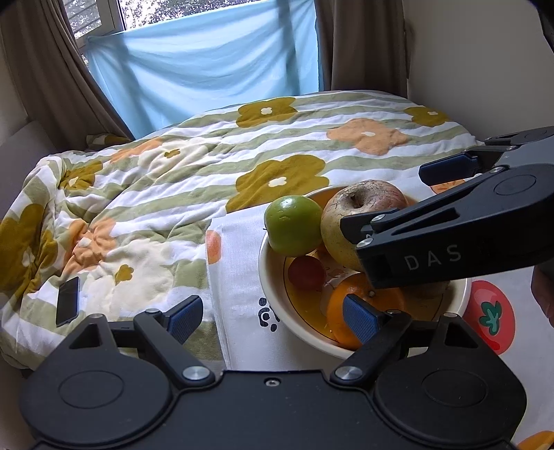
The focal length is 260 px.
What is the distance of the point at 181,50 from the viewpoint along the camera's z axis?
1.103 meters

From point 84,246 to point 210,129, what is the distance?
2.210ft

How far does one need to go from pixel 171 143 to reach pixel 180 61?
2.037 ft

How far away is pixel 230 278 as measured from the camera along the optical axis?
0.813ft

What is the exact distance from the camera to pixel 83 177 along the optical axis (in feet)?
2.640

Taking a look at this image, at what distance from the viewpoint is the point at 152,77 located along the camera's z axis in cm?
115.1

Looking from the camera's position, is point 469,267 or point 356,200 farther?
point 356,200

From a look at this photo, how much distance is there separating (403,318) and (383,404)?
0.173 feet

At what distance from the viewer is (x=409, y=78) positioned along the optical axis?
1.214 m

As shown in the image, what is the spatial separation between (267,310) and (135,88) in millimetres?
1498

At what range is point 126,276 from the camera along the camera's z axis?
0.513 metres

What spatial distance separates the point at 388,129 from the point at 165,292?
0.893 meters

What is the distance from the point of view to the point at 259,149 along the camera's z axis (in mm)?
833

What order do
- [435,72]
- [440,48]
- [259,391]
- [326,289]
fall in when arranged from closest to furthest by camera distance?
[259,391], [326,289], [440,48], [435,72]

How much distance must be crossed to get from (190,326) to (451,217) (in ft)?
0.422

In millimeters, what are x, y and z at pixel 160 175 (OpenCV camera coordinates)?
(-396, -174, 811)

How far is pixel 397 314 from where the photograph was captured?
0.095 metres

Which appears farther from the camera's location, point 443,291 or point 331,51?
point 331,51

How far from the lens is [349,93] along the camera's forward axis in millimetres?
1094

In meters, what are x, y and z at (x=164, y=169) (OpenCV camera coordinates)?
(-0.385, -0.195, 0.821)

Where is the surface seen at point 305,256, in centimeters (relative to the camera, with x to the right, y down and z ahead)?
(2.5, 2.8, 22.4)

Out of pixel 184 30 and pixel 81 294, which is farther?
pixel 184 30

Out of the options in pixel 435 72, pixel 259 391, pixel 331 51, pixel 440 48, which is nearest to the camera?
pixel 259 391
